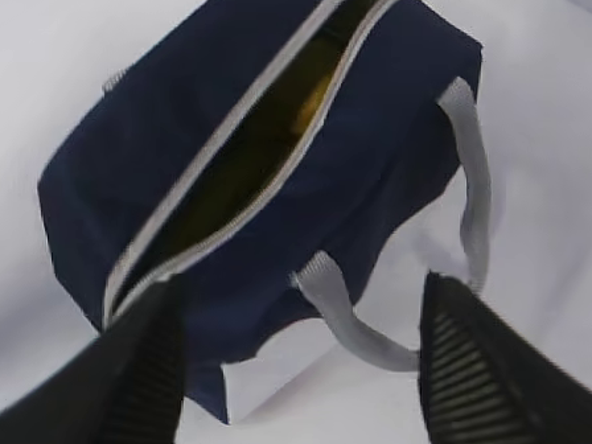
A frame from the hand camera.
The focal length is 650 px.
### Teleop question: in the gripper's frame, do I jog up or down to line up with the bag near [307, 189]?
down

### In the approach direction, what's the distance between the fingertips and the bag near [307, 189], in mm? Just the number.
164

